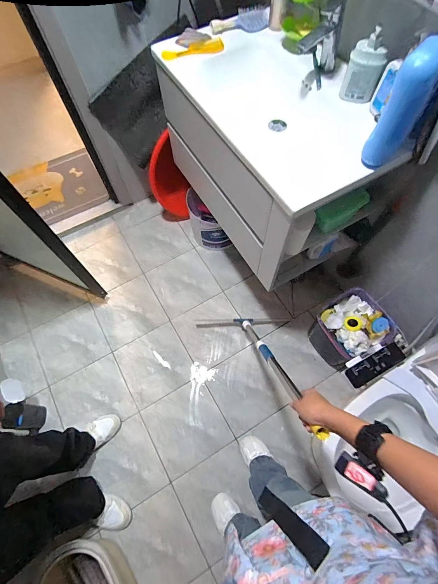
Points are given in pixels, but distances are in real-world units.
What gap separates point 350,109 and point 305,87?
152 mm

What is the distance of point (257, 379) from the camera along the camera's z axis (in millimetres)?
1282

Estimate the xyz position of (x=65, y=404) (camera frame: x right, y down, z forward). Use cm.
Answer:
(-64.2, 46.8, 124.3)

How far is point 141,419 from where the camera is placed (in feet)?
4.059

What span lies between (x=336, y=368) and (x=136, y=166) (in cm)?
130.2

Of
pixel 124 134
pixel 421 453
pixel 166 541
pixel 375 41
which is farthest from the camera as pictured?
pixel 124 134

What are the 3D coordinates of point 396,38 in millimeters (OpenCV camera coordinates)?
(465, -663, 777)

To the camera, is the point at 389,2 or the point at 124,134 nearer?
the point at 389,2

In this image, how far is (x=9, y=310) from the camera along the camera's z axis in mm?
1387

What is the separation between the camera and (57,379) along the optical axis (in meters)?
1.291

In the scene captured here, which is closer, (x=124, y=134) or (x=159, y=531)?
(x=159, y=531)

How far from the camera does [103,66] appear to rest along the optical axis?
1.071 meters

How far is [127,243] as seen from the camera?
61.26 inches

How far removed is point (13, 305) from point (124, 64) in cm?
112.6

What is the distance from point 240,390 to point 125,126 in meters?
1.231

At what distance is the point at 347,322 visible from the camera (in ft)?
3.793

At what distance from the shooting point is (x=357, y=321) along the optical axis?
3.771 feet

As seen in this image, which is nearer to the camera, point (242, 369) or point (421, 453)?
point (421, 453)

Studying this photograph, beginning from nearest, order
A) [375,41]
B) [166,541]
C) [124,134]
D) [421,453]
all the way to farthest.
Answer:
[421,453]
[375,41]
[166,541]
[124,134]

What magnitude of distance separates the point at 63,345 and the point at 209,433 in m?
0.745

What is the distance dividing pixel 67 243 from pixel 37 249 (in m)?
0.192

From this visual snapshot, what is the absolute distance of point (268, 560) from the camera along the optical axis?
39.3 cm

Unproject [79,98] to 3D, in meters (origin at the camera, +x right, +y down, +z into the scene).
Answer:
(-0.524, -0.727, 1.114)
